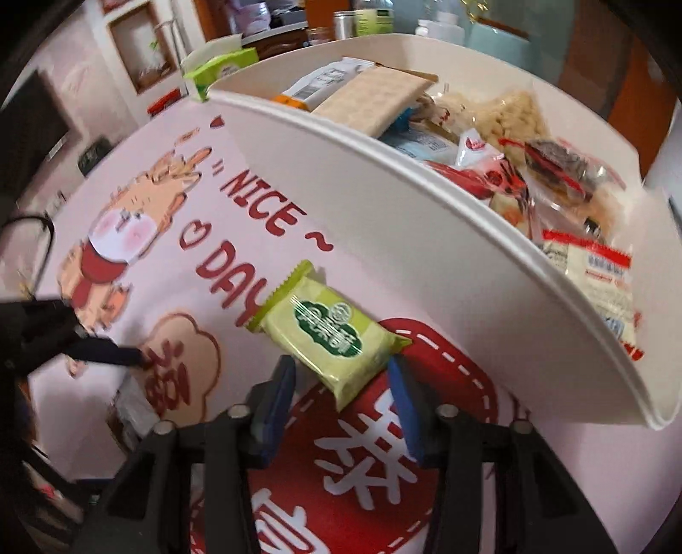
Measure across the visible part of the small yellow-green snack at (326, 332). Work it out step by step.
True span ≈ 6.8 cm
Edges: (277, 288), (374, 375)
Apparent span = sqrt((374 - 277)^2 + (375 - 288)^2) = 130 px
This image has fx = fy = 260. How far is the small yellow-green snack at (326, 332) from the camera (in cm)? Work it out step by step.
Depth = focal length * true span / apparent span = 260 * 6.8 / 130 = 13.6 cm
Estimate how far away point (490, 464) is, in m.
0.098
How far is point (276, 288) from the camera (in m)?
0.138
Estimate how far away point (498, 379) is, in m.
0.112
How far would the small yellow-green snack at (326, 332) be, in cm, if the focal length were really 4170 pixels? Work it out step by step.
Depth = focal length * true span / apparent span = 4170 * 6.8 / 130 = 218.1 cm
